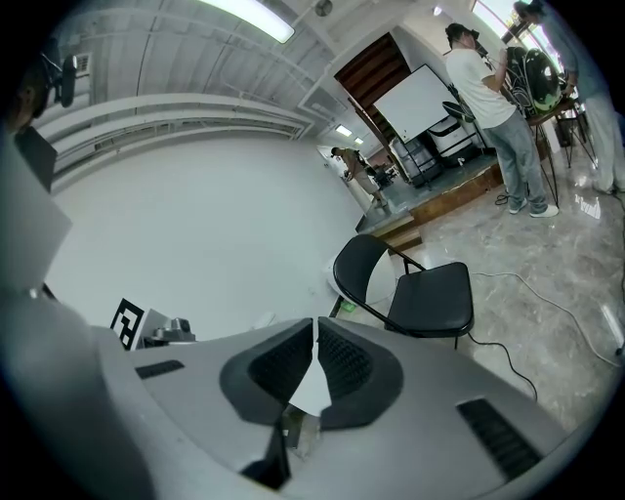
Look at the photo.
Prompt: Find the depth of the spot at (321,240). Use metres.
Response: That's 1.875 metres.

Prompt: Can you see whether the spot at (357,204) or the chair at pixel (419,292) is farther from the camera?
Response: The spot at (357,204), I'd say.

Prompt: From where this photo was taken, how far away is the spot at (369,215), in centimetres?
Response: 310.1 centimetres, roughly.

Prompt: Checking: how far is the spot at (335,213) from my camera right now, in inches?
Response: The spot at (335,213) sits about 94.5 inches away.

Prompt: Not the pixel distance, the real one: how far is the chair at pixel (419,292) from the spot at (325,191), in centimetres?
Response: 222.9 centimetres or so.

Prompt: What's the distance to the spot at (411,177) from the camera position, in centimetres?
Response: 240.4 centimetres.

